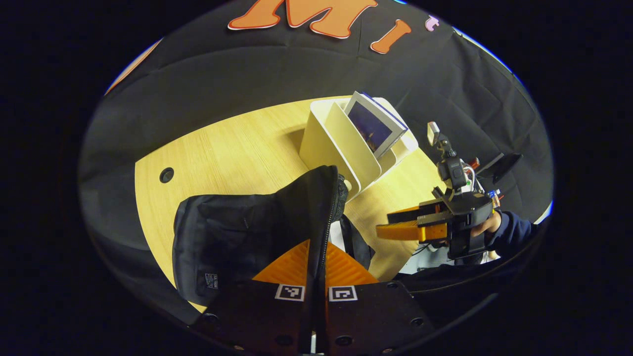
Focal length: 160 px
Which of pixel column 260, row 287 and pixel column 340, row 263 is at the greater distance from the camera? Reply in plain English.
Pixel column 340, row 263 is deeper.
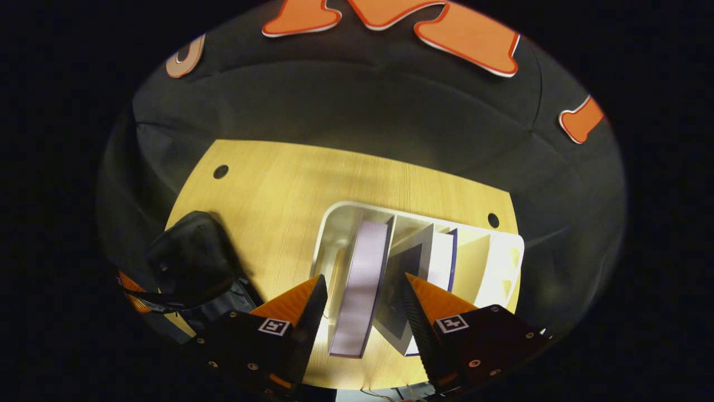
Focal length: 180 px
Which of pixel column 243, row 213 and pixel column 330, row 109 is at the greater distance from the camera? Reply in plain English.
Pixel column 243, row 213 is deeper.
